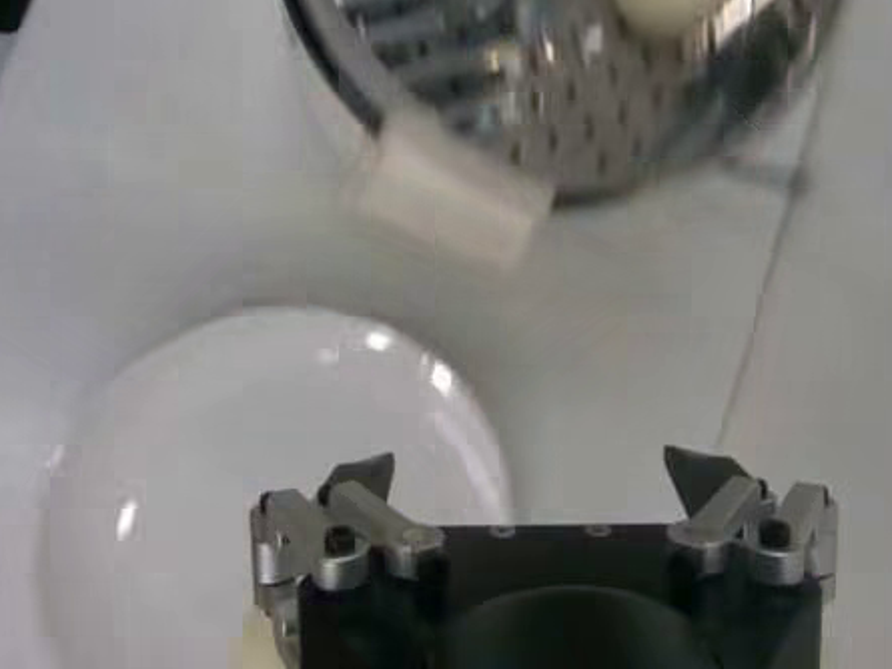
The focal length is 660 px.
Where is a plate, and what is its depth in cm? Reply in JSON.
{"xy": [221, 453], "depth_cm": 45.2}
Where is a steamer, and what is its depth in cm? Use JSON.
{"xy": [560, 55], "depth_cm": 37.5}
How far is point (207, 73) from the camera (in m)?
0.45
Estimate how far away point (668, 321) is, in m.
0.55
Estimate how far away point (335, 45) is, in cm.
33.2
